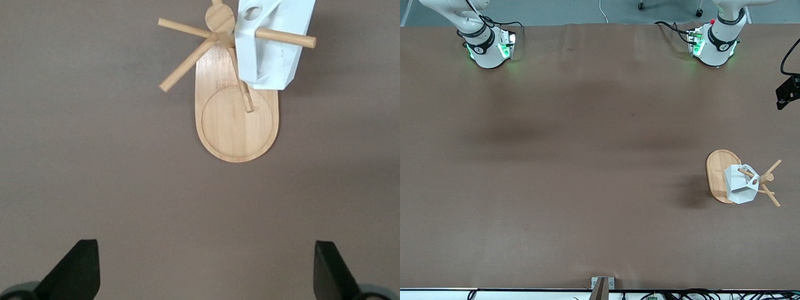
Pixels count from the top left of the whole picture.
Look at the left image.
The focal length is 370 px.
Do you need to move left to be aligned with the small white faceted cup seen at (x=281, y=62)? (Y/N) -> N.
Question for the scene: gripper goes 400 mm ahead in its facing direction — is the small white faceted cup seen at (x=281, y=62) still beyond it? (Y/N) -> N.
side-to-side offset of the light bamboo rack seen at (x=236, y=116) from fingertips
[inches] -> Right 0.8 in.
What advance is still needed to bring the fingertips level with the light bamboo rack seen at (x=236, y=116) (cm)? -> 44.4 cm.
